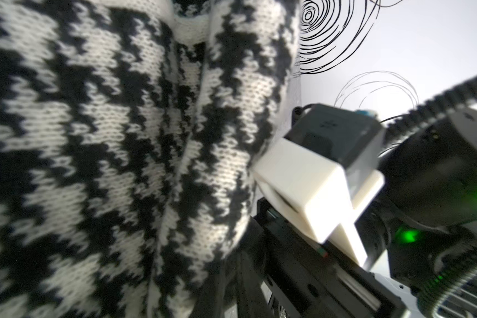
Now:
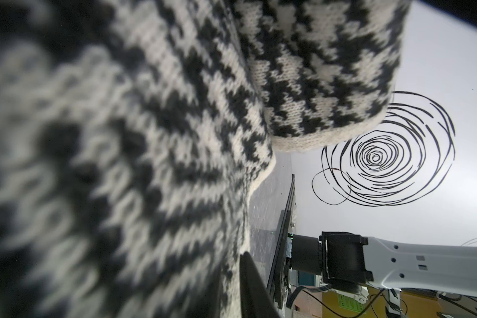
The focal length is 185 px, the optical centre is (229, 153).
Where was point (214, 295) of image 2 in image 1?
on the gripper
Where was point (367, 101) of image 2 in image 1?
moved
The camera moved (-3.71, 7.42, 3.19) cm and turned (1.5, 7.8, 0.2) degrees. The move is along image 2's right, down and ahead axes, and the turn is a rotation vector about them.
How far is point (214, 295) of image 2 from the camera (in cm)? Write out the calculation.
In image 1: it moves with the camera, so can't triangulate
Depth ≈ 6.5 cm
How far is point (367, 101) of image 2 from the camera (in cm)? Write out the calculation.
In image 1: it moved, so can't triangulate
Depth ≈ 9.1 cm
